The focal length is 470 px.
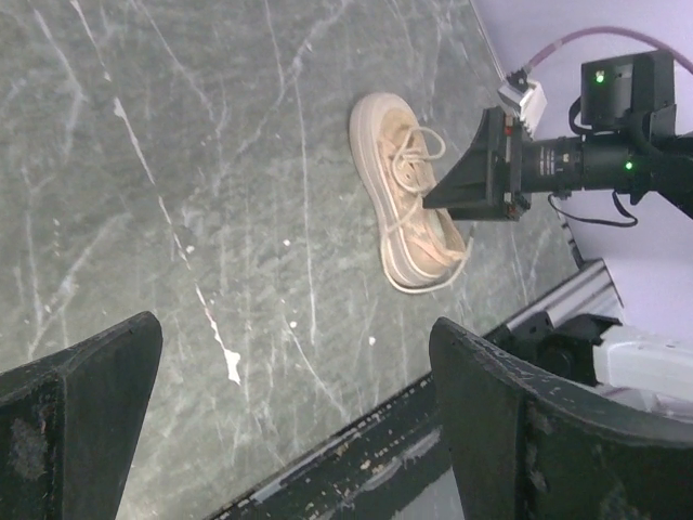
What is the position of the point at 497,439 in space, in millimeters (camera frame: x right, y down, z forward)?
(30, 36, 95)

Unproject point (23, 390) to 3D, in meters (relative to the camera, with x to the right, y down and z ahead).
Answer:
(-0.057, 0.023, 0.078)

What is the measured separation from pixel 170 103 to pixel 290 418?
1.222 feet

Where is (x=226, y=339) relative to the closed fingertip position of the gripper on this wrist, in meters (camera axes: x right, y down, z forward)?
(-0.111, 0.066, 0.342)

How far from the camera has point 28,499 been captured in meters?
0.075

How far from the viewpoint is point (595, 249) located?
850 millimetres

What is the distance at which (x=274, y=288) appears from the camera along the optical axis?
0.528 m

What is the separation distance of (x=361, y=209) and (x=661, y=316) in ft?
1.847

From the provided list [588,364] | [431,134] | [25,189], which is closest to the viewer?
[25,189]

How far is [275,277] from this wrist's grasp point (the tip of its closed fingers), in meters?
0.388

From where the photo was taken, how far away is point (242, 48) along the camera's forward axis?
560 mm

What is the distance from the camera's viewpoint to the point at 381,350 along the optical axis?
0.586 m

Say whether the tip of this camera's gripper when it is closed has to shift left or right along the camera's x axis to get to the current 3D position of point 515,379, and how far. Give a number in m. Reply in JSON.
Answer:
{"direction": "right", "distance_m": 0.050}

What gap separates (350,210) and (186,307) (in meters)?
0.238

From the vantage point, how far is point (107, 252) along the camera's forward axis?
445 millimetres

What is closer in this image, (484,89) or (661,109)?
(661,109)

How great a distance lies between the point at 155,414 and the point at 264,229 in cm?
22.8

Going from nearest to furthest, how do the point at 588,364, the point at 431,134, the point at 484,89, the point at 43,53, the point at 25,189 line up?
the point at 25,189, the point at 43,53, the point at 588,364, the point at 431,134, the point at 484,89

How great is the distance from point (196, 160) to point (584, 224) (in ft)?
2.213

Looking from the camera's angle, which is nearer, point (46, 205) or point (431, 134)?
point (46, 205)

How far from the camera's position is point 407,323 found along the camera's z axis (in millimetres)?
613

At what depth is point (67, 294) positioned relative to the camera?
1.382ft

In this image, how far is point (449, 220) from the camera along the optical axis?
597 mm

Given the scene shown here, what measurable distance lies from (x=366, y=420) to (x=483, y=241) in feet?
1.046

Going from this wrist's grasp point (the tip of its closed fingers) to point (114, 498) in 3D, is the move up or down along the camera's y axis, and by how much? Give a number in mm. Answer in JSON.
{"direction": "down", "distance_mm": 41}

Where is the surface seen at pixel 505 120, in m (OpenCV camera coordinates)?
(0.166, -0.146, 0.504)

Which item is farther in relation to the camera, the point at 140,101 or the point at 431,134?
the point at 431,134
